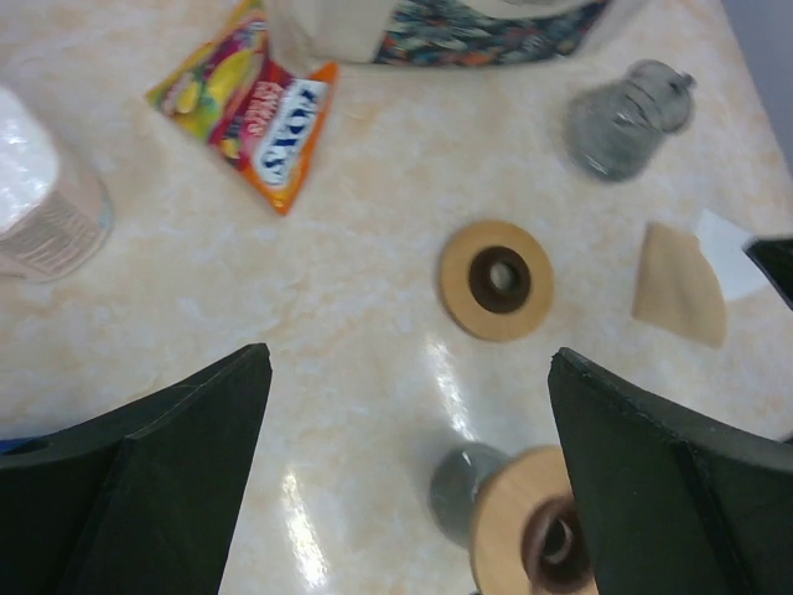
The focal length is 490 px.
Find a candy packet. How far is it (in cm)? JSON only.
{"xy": [260, 114], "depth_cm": 38.4}
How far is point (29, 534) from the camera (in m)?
0.059
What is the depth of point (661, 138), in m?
0.468
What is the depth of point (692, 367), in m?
0.525
